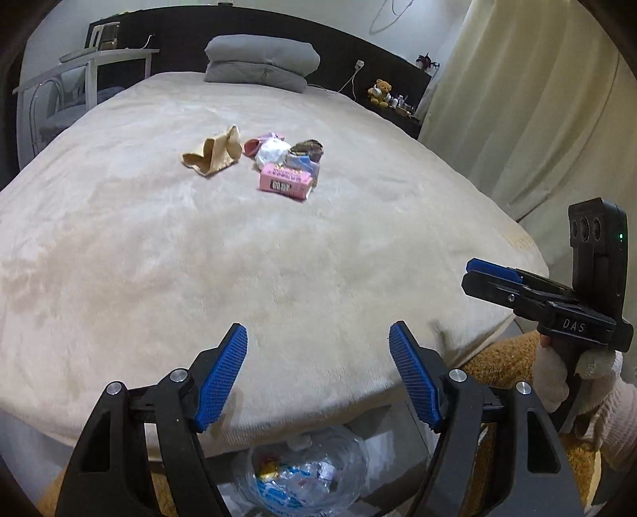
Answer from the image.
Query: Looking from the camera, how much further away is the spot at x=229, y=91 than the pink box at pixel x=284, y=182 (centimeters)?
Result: I'd say 48.8 centimetres.
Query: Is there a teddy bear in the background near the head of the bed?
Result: Yes, there is.
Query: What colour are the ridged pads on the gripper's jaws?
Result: Blue
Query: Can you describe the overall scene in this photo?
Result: A bedroom is seen from a gripper with two black jaws, facing a bed with a cream cover and a few small items lying on it. Folded grey bedding sits against the dark headboard, with a white desk on the left and pale curtains on the right. A gloved hand holds another black device at the right, and a clear container with some rubbish in it is on the floor by the bed.
